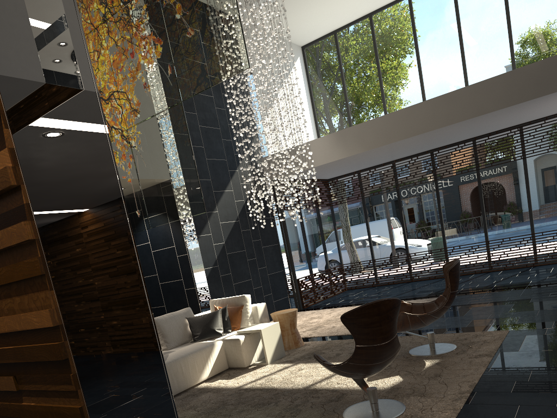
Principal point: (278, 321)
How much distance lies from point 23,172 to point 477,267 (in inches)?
406

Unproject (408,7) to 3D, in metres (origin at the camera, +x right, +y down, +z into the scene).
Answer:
(2.69, -6.53, 9.74)

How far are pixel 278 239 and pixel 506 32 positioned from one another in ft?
19.1

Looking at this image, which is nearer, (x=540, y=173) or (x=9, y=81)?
(x=9, y=81)

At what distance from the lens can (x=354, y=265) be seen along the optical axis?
11.8 m

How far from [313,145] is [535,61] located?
4.39 metres

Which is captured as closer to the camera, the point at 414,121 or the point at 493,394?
the point at 493,394

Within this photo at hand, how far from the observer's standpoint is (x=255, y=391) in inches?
191

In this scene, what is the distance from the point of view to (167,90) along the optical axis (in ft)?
8.01

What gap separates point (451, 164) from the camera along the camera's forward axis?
32.8 ft

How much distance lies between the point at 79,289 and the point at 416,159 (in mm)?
10263

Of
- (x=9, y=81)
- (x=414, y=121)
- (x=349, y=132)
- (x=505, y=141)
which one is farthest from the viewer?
(x=505, y=141)

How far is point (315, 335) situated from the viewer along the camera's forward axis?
708 cm

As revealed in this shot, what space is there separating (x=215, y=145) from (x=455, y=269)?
5405mm

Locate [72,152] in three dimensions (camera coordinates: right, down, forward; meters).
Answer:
(-0.59, -0.48, 1.34)

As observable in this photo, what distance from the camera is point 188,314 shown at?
20.8 feet

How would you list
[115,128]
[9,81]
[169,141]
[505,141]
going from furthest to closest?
[505,141], [115,128], [169,141], [9,81]

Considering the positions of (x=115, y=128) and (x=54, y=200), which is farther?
(x=115, y=128)

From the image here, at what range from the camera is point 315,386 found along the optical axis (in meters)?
4.63

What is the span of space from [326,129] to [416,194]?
275cm

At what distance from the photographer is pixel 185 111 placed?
310 inches

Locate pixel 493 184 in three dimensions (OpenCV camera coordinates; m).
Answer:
(4.42, -2.83, 9.66)

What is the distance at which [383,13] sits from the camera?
10030mm
